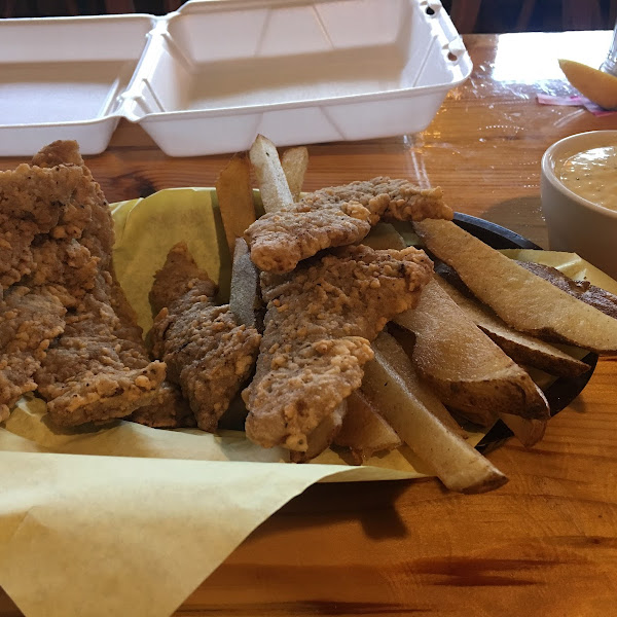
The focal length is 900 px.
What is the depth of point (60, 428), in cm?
36.8
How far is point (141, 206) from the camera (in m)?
0.469
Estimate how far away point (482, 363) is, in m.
0.350
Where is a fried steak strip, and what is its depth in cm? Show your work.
Pixel: (84, 294)
Opposite edges: (51, 144), (105, 420)
Apparent span = √((105 - 51)² + (420 - 144)²) = 281 px
True span ≈ 12.5 cm
Depth = focal length · true span / apparent span = 900 · 12.5 / 281 = 40.0 cm
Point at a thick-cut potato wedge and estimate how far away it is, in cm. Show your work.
Pixel: (426, 429)
Opposite edges: (366, 363), (483, 491)
Apparent span = √((483 - 366)² + (491 - 363)²) = 173 px
True span ≈ 6.6 cm
Depth = focal length · true span / apparent span = 900 · 6.6 / 173 = 34.3 cm
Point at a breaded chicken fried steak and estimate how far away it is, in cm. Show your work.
Pixel: (325, 336)
Opposite edges: (251, 439), (387, 250)
Apparent span = √((387 - 251)² + (439 - 250)²) = 233 px
True span ≈ 9.3 cm
Depth = focal length · true span / apparent span = 900 · 9.3 / 233 = 35.9 cm
